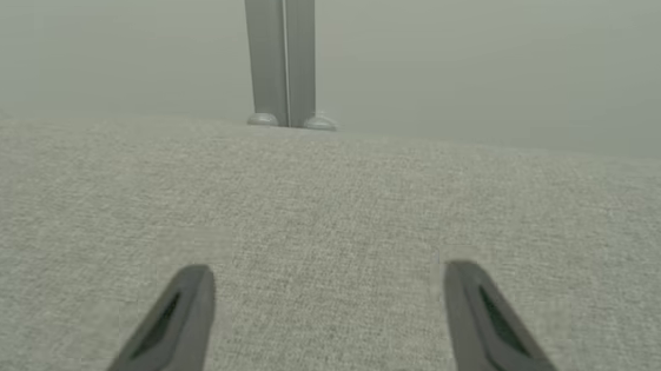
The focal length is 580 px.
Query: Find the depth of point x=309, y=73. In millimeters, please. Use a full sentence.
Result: The camera is separated from point x=309, y=73 by 634 mm.
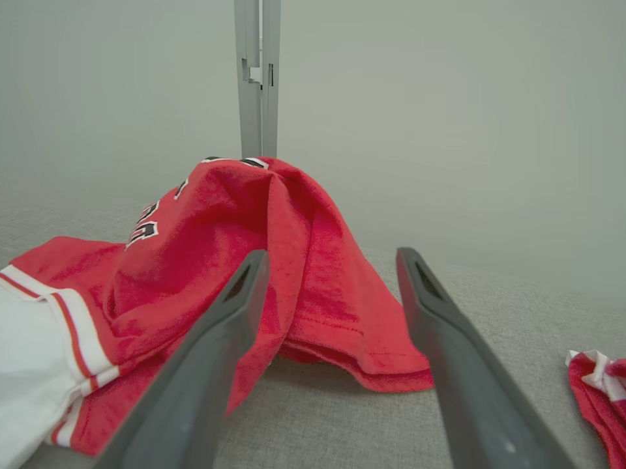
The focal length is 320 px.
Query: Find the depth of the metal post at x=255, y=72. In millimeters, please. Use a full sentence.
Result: The camera is separated from the metal post at x=255, y=72 by 564 mm.
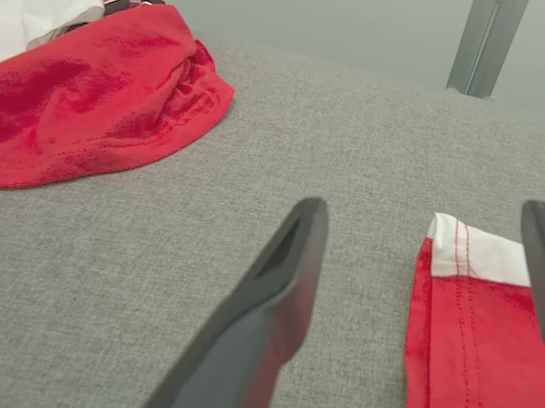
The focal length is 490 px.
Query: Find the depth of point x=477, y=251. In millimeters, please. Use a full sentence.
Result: The camera is separated from point x=477, y=251 by 215 mm.
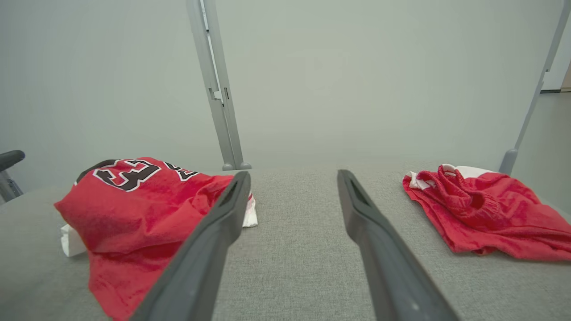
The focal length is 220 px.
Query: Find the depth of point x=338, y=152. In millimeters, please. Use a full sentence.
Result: The camera is separated from point x=338, y=152 by 767 mm.
